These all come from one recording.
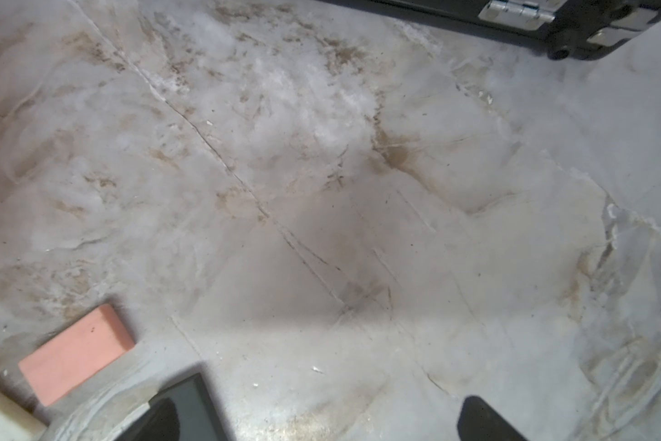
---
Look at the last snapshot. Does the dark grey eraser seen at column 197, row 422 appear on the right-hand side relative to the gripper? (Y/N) N.
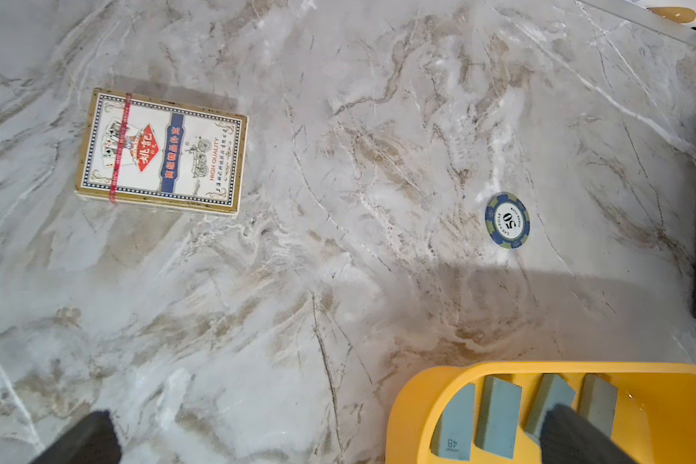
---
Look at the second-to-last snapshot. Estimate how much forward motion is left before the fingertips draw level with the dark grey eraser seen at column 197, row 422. Approximately 3.4 centimeters.
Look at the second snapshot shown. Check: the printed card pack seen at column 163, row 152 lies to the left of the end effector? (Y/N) Y.
